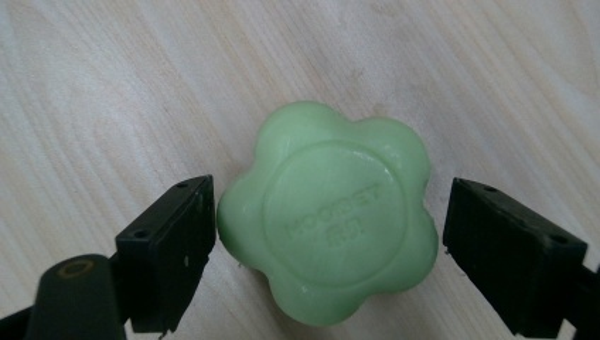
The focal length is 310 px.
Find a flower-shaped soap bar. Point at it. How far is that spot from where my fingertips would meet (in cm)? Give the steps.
Where the fingertips would meet: at (323, 187), depth ≈ 11.2 cm
Flower-shaped soap bar: at (326, 223), depth ≈ 8.2 cm
Ahead = object depth - fingertip depth = 8.2 - 11.2 = -3.0 cm
Right of the fingertips ≈ -0.2 cm
Down from the fingertips ≈ 0.8 cm
Straight-line distance = sqrt(ahead^2 + right^2 + down^2) = sqrt((-3.0)^2 + (-0.2)^2 + 0.8^2) = 3.1 cm
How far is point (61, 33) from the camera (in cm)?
11.3
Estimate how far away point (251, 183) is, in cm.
8.6
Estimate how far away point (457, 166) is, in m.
0.12
